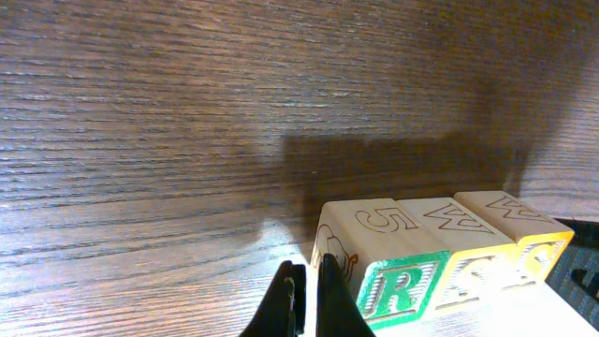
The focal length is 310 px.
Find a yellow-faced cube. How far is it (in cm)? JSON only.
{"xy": [481, 248], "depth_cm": 9.6}
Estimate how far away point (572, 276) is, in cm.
12.3
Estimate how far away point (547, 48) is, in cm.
11.1
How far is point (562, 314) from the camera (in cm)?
23.1
